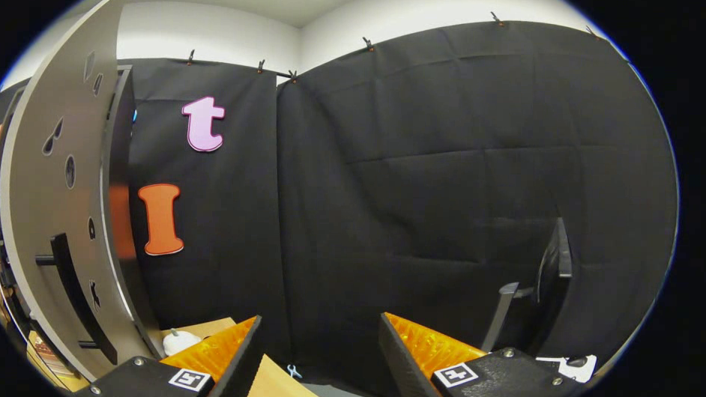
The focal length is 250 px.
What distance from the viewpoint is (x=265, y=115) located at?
1.148 m

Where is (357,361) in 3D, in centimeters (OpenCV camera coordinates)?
(5.5, 85.3, 86.6)

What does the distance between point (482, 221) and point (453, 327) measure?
1.285 feet

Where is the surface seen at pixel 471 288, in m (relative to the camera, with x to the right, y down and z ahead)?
(0.360, 0.293, 0.599)

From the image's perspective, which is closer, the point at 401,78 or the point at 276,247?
the point at 401,78

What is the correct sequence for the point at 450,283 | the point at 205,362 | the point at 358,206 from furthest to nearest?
the point at 358,206, the point at 450,283, the point at 205,362

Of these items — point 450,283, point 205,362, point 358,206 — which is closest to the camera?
point 205,362

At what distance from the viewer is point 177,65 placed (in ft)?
2.368

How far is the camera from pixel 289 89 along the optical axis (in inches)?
46.43

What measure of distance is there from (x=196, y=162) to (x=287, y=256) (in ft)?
2.282

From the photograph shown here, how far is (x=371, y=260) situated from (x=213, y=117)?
1.000 meters

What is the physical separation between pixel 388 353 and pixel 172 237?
1.019m

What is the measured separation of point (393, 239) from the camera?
2.561ft

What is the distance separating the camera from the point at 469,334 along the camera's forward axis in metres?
0.575

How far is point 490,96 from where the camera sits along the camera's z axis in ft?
1.863

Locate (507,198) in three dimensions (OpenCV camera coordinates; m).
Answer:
(0.426, -0.005, 0.554)

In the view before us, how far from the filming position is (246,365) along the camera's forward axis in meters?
0.084

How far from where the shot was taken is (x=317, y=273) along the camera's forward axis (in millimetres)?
1030

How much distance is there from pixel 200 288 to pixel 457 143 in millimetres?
1201

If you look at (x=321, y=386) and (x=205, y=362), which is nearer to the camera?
(x=205, y=362)

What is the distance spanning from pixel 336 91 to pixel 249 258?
986mm

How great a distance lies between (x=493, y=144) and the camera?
0.577m
